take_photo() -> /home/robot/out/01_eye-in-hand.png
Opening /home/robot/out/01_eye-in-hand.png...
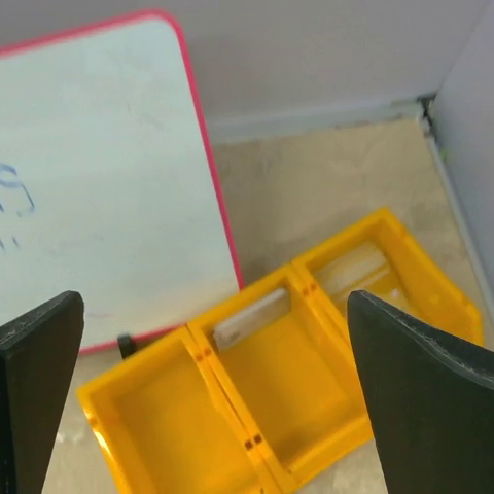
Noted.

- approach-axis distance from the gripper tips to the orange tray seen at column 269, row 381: 113 mm.
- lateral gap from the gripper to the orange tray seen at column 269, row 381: Right: 55 mm.
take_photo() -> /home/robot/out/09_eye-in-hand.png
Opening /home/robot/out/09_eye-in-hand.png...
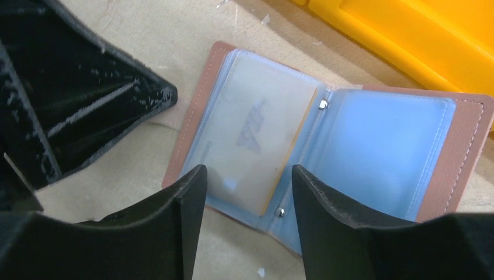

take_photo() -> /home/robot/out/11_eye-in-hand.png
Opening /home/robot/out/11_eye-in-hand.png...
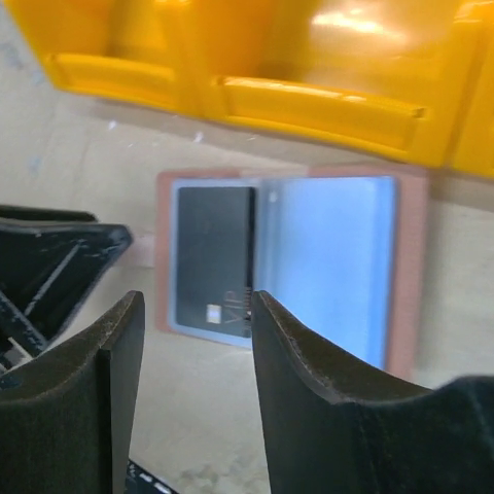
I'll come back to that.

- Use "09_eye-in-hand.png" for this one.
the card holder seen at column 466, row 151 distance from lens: 104 mm.
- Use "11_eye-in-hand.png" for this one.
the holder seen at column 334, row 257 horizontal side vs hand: Right.
